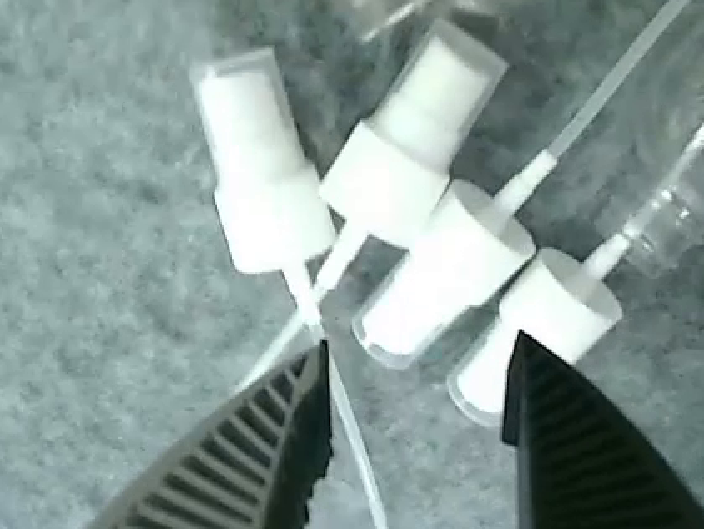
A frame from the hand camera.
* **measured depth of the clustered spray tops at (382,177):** 148 mm.
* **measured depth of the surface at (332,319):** 171 mm.
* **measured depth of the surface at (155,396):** 185 mm.
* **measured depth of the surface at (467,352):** 175 mm.
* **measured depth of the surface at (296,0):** 140 mm.
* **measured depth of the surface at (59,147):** 155 mm.
